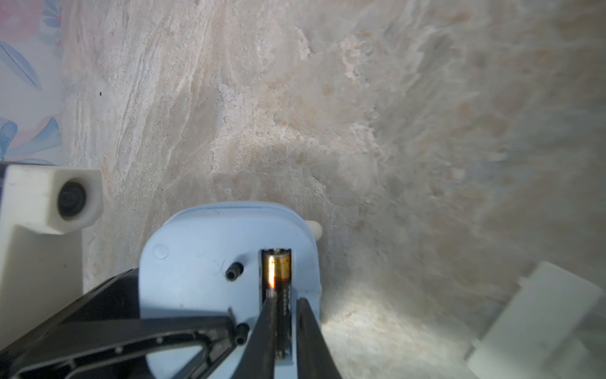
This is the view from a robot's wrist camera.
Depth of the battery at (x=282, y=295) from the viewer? Approx. 4.3 inches
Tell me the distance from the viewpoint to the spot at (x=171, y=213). Approx. 8.8 inches
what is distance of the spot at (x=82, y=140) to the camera Approx. 13.9 inches
